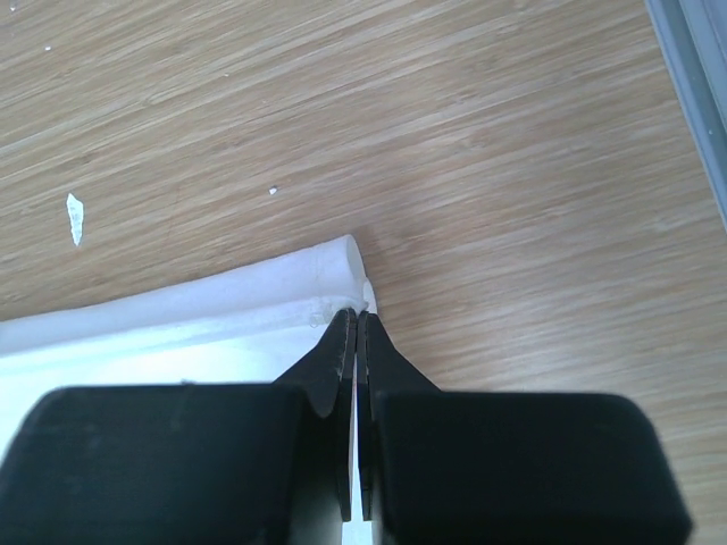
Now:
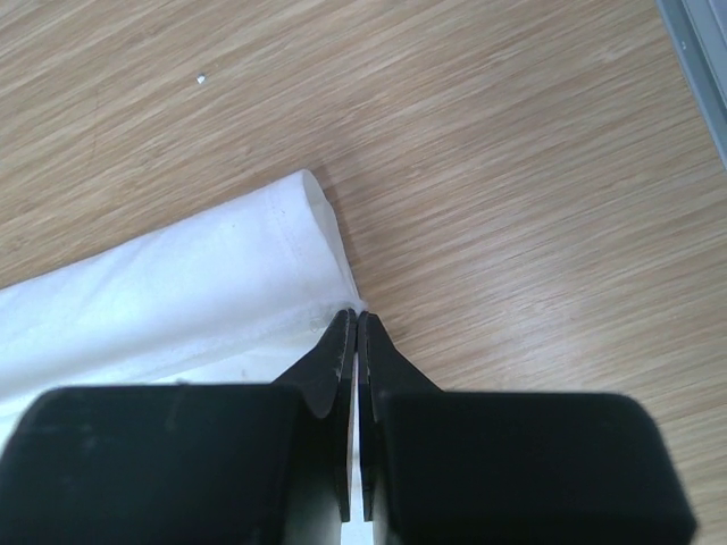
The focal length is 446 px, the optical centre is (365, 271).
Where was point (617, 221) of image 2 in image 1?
[652, 383]
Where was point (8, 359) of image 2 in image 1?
hidden
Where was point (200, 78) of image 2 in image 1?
[272, 190]
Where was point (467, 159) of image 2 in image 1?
[511, 301]
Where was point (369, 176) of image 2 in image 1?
[416, 303]
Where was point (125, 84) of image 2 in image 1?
[204, 185]
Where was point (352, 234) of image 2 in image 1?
hidden
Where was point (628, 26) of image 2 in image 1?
[678, 200]
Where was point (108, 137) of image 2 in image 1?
[181, 230]
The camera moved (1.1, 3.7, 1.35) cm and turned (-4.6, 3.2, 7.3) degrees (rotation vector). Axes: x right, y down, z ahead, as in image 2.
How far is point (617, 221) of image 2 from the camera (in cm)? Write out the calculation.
Match in image 1: (652, 383)
Lens distortion: small
Without the rotation = (652, 383) rotated by (4.6, -3.2, -7.3) degrees = (624, 309)
Shift in y = 309 - 221 = 88 px
Pixels from centre = 309 - 271 = 38 px
Depth = (focal length * move down - pixels from centre * move ahead) / shift = (446 * 3.7 - 38 * 1.35) / 88 = (1650.2 - 51.3) / 88 = 1598.9 / 88 = 18.2 cm
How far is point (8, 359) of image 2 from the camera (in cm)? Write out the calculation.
Match in image 1: hidden, so can't triangulate
Depth by eye: about 22.0 cm
